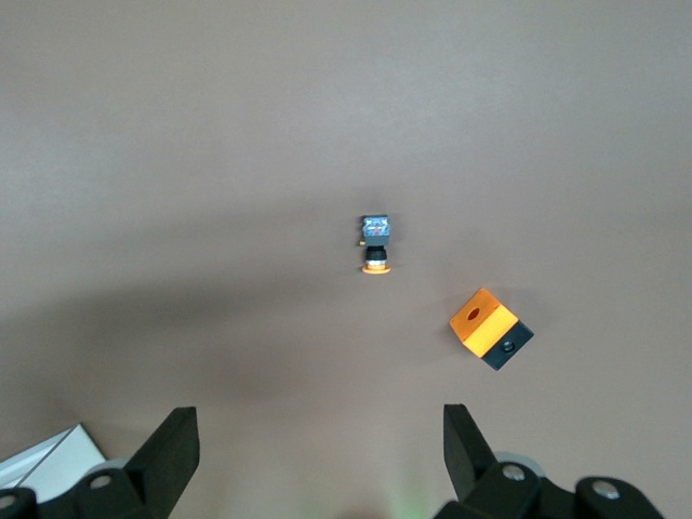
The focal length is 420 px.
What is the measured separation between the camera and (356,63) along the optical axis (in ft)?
1.72

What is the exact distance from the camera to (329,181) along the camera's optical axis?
562mm

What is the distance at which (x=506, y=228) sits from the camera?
582 millimetres

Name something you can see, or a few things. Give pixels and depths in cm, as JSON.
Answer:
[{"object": "orange block", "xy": [490, 328], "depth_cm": 54.0}, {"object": "button", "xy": [374, 247], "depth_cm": 57.1}]

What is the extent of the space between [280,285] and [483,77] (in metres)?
0.39

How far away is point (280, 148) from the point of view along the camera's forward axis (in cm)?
55.0

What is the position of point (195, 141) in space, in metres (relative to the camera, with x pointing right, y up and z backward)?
(-0.201, 0.157, -0.545)

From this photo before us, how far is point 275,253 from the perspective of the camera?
23.02 inches

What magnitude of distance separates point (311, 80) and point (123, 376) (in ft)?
1.66

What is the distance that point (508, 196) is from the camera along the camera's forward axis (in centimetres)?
57.1

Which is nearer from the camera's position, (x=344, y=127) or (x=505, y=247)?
(x=344, y=127)

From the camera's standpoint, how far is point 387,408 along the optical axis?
64.8 centimetres

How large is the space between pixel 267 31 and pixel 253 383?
0.48 m

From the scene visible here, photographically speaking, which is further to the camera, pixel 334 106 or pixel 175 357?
pixel 175 357

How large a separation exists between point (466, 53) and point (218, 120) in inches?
12.88

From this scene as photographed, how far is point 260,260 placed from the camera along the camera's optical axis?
0.59 m

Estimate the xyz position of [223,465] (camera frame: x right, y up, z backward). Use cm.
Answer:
(-20.1, -32.8, -66.7)

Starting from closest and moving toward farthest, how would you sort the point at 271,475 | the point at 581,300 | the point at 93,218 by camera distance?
the point at 93,218 < the point at 581,300 < the point at 271,475
